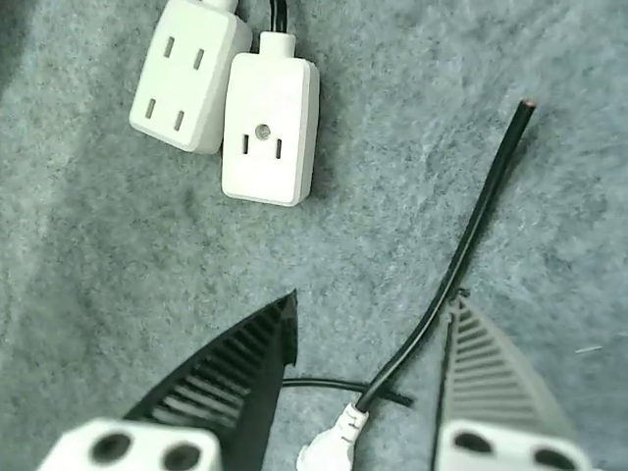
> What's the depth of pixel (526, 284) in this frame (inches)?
approximately 6.2 in
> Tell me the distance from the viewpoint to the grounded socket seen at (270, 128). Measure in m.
approximately 0.148 m
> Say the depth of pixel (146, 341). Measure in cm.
approximately 21.2 cm
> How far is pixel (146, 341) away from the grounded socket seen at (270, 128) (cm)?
approximately 12.6 cm
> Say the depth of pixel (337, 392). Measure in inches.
approximately 7.5 in
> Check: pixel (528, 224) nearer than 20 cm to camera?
yes
